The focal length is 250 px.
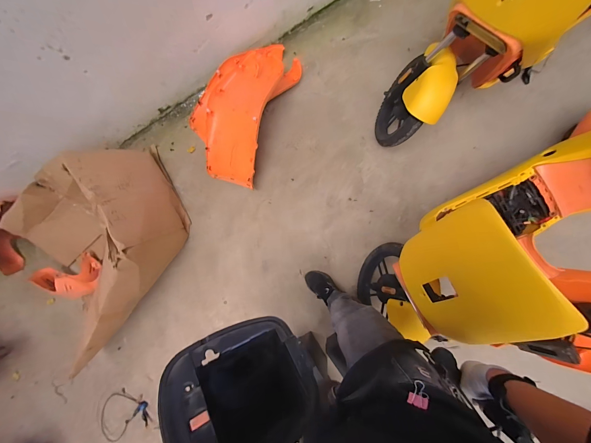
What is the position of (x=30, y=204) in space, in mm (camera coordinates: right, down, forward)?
(-1355, -88, 1291)

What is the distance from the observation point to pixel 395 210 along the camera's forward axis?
1.272m

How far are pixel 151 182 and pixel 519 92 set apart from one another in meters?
1.884

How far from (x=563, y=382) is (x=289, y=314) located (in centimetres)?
120.1

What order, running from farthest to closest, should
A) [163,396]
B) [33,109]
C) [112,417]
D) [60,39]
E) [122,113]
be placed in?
[112,417] > [122,113] > [33,109] > [60,39] > [163,396]

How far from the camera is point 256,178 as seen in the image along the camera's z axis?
1.363 meters

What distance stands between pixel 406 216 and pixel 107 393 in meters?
1.920

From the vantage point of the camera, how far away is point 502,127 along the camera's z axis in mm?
1267

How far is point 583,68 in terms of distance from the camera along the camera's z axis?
48.98 inches

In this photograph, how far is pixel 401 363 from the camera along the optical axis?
0.461m

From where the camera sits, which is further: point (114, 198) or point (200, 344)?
point (114, 198)

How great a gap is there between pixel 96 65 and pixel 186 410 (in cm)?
131.1

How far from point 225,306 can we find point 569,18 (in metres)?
1.643

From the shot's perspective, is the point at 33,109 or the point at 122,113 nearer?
the point at 33,109

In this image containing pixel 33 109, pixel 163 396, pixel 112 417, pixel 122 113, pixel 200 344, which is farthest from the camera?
pixel 112 417

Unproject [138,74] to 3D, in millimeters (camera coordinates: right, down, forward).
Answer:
(-735, -688, 1178)

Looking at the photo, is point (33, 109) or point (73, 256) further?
point (73, 256)

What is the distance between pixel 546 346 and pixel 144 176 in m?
1.515

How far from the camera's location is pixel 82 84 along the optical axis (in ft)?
3.505

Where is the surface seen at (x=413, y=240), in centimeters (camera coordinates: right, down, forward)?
(32.8, 5.2, 69.9)

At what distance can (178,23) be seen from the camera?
1118 millimetres

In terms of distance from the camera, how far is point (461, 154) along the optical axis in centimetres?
127.9

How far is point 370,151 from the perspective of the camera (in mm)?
1308
